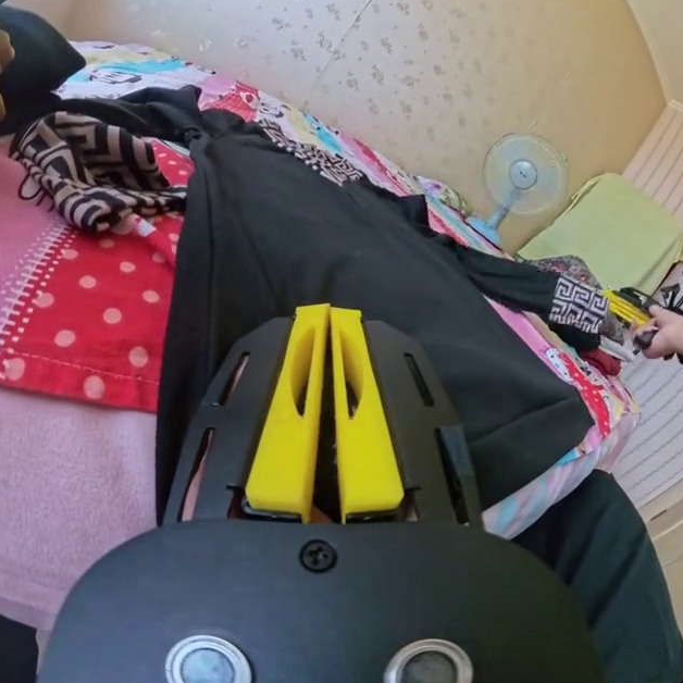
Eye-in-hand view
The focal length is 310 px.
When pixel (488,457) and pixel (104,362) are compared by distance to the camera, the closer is pixel (104,362).
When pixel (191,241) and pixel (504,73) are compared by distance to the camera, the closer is pixel (191,241).
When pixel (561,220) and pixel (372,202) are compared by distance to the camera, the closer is pixel (372,202).
